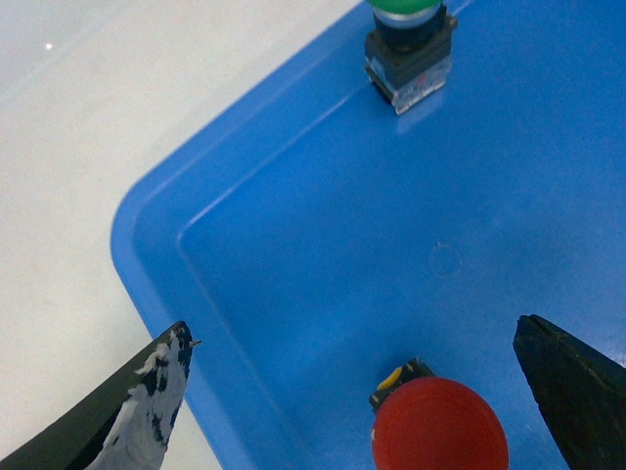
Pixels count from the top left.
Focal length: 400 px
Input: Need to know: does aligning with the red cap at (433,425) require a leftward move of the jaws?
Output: no
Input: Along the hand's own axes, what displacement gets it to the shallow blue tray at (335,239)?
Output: 0.1 centimeters left, 3.2 centimeters down, 10.5 centimeters forward
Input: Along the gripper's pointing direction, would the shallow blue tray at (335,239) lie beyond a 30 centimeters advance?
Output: no
